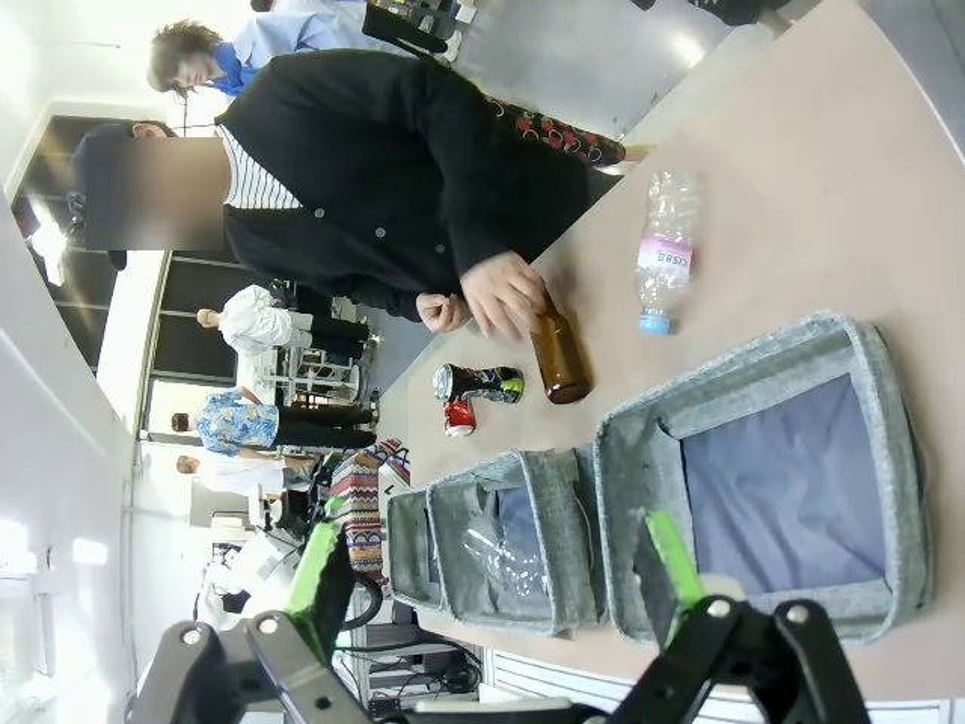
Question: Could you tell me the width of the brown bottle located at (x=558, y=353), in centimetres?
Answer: 5.4 centimetres

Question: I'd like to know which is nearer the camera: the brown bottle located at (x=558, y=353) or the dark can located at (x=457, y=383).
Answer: The brown bottle

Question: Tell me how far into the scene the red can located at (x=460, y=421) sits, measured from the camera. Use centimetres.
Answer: 96.2 centimetres

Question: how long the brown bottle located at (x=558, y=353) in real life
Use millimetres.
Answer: 121 millimetres

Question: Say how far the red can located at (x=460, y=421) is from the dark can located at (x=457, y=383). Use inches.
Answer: 6.6 inches

